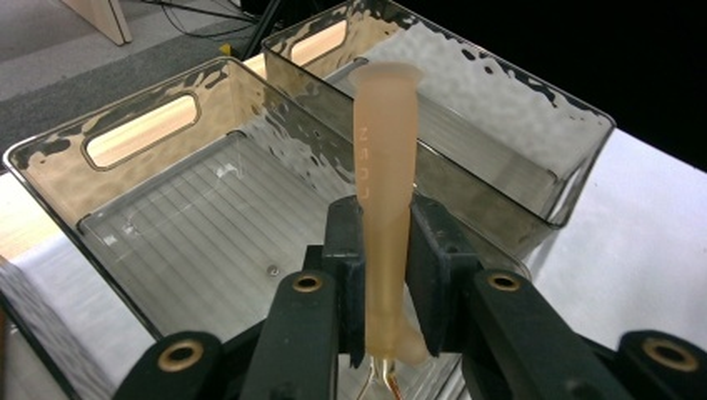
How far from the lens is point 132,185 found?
0.910 feet

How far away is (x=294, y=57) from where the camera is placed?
13.14 inches

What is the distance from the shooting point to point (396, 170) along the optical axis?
0.087 metres

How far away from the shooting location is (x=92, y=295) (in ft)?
0.751

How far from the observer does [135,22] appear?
5.081 feet

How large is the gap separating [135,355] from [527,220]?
9.94 inches

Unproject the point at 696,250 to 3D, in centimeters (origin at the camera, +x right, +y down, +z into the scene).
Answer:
(31.5, 4.7, 32.8)

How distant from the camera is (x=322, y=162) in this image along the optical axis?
0.898 ft

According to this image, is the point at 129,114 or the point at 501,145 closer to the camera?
the point at 129,114

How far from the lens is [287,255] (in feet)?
0.869

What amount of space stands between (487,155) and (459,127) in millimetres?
44

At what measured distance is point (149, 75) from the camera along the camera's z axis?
4.470ft

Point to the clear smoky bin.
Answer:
(50, 179)

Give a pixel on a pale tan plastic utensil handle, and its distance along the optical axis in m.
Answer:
(384,167), 0.087 m

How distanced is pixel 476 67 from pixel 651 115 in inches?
19.59

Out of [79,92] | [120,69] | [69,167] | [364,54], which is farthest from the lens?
[120,69]

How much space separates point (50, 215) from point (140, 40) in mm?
1631

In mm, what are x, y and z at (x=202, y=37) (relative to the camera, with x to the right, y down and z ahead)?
(-647, -705, 1559)

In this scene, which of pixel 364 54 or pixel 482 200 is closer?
pixel 482 200
